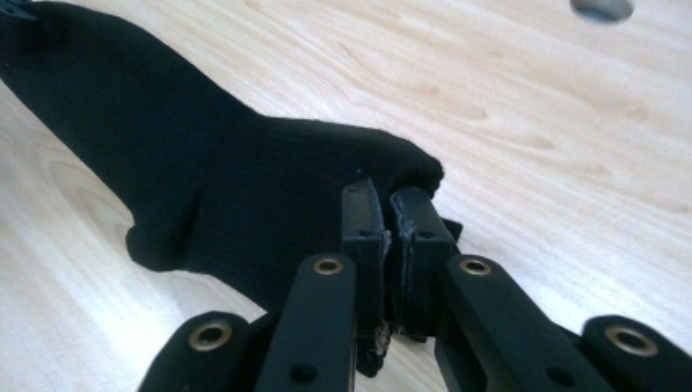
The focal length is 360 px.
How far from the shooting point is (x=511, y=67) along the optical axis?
284mm

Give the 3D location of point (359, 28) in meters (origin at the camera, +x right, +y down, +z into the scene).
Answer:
(0.013, -0.150, 0.317)

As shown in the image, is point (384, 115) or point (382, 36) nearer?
point (384, 115)

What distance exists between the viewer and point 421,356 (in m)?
0.191

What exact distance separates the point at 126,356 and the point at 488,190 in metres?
0.242

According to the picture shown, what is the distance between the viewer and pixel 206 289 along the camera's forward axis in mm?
216

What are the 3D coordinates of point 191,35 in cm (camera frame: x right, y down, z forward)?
(-14.3, -15.0, 32.9)

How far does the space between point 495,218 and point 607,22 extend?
221 mm

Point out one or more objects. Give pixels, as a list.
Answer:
- grommet (601, 8)
- cloth (212, 187)

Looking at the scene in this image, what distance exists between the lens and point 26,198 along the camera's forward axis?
25.7 centimetres

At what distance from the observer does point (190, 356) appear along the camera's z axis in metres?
0.054

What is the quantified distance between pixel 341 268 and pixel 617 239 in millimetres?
218

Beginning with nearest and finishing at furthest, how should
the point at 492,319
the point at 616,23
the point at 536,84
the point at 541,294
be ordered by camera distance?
1. the point at 492,319
2. the point at 541,294
3. the point at 536,84
4. the point at 616,23

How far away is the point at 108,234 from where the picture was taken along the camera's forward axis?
9.40 inches

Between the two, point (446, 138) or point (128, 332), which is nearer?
point (128, 332)

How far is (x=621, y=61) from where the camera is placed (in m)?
0.279

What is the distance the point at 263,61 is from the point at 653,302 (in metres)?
0.319

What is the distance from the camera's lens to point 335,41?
312 mm
